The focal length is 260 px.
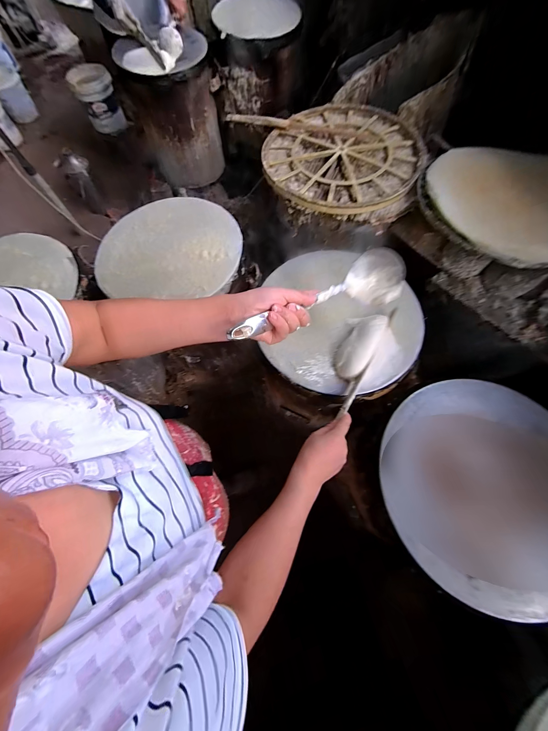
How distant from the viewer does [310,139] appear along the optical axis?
0.719 meters

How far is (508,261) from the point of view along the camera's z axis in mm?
520

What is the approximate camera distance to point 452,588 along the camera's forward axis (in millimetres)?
407

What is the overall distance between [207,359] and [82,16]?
2.473 meters

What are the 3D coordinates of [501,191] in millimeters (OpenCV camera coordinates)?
(496, -378, 577)

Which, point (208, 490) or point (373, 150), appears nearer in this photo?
point (208, 490)

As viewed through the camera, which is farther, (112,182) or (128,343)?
(112,182)

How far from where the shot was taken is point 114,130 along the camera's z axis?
2.012 meters

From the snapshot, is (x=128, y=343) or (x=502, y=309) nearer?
(x=128, y=343)

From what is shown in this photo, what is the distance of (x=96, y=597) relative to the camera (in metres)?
0.173

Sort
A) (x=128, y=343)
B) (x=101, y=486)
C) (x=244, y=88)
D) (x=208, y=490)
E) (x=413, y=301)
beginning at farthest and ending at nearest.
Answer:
(x=244, y=88) → (x=413, y=301) → (x=208, y=490) → (x=128, y=343) → (x=101, y=486)

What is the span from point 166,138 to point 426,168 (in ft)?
4.149

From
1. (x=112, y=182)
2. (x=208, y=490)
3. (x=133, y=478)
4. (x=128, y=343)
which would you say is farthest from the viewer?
(x=112, y=182)

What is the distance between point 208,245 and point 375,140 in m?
0.519

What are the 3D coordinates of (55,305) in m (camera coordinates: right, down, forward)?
(-0.204, -0.056, 0.247)

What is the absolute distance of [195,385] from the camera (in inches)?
43.48

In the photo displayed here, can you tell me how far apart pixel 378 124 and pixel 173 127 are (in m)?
1.001

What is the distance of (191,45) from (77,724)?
1.766 meters

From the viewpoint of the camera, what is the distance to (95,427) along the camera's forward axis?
8.53 inches

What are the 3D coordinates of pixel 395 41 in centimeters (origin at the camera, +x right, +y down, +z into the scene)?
(44.9, -120.1, 98.3)

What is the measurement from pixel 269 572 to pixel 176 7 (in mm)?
1942

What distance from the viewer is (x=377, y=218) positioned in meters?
0.626

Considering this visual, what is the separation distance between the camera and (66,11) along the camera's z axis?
5.335 ft
